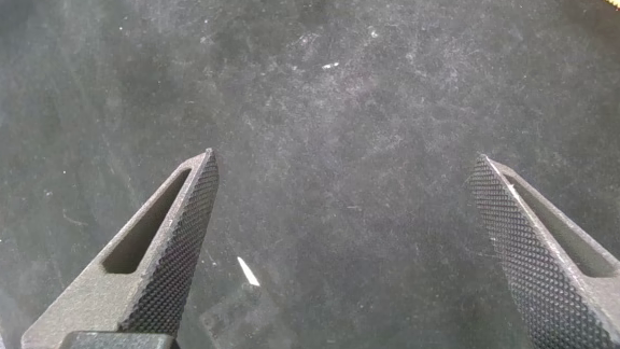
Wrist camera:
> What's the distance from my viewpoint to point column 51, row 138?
I'd estimate 11.6 inches.
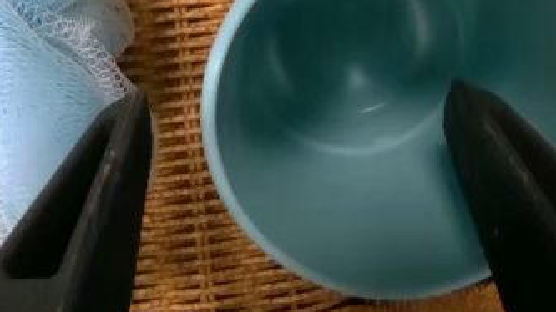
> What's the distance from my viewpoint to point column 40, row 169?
I'd estimate 4.0 inches.
